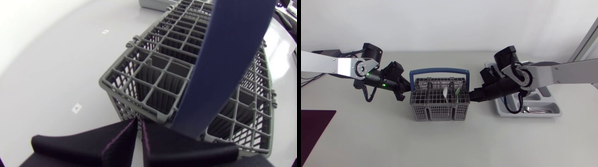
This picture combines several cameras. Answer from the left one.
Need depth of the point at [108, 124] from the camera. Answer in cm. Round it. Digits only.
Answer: 21
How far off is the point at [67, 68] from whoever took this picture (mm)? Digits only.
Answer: 285
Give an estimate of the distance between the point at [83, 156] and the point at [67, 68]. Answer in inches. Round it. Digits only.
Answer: 12
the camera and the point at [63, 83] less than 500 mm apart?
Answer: yes
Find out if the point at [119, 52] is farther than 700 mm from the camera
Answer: no
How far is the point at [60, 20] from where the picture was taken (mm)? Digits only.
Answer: 447
